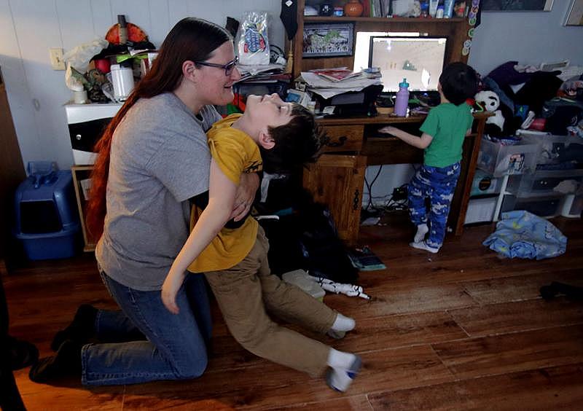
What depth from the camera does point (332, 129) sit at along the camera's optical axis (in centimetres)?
240

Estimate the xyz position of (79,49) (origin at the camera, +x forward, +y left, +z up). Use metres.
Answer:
(2.25, 1.12, 0.82)

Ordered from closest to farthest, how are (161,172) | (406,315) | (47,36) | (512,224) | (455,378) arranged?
1. (161,172)
2. (455,378)
3. (406,315)
4. (47,36)
5. (512,224)

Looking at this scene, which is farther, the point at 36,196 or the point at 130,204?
the point at 36,196

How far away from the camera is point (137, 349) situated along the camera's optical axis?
1.58 meters

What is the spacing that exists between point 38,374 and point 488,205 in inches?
109

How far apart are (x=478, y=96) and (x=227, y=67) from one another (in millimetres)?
2157

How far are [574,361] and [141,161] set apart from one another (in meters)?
1.88

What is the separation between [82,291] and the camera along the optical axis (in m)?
2.15

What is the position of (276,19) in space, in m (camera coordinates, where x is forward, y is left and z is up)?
(2.65, 0.09, 1.16)

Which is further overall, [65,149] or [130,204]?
[65,149]

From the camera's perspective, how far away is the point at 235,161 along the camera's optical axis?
1.16m

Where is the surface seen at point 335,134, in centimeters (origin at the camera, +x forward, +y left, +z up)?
(241, -25, 40)

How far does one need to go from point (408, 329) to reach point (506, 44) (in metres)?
2.27

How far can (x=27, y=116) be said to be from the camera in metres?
2.54

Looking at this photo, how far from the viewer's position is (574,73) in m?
3.08

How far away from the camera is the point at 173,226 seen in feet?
4.29

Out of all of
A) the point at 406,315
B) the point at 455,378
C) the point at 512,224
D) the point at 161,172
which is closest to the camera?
the point at 161,172

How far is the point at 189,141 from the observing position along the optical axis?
3.70 feet

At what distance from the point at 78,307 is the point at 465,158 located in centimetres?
236

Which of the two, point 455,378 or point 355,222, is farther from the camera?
point 355,222

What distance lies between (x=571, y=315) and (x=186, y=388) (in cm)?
183

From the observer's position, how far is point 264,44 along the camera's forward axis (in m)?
2.52
